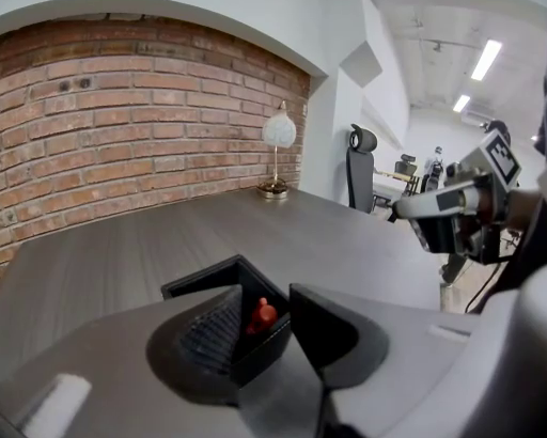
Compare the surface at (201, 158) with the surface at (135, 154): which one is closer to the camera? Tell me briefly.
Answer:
Closer: the surface at (135, 154)
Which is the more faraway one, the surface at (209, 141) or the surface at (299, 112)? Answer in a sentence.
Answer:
The surface at (299, 112) is further.
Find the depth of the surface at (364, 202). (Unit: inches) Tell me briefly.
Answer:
Maybe 36.2 in.
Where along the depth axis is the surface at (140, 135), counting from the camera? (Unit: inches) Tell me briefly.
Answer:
15.2 in from the camera.
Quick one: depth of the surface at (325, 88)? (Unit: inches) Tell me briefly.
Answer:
29.0 in from the camera.
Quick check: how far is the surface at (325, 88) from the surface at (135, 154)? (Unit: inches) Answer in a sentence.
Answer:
They're about 39.0 in apart.
